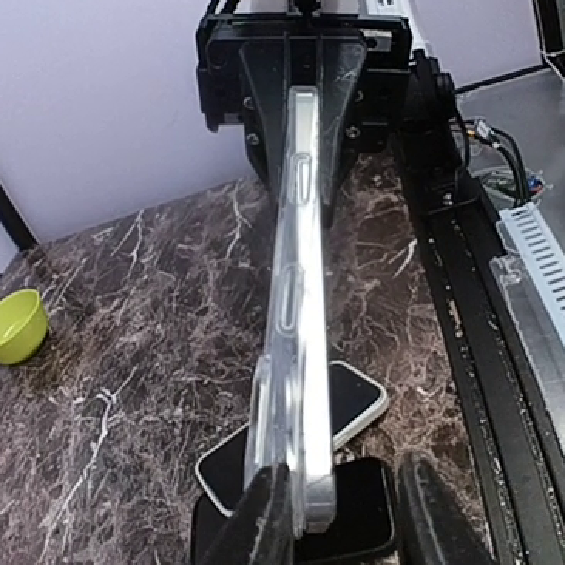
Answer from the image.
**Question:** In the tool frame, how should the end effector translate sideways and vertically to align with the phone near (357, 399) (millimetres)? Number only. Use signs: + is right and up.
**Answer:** +15, -202

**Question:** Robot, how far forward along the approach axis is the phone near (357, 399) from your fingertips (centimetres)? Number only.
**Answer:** 23

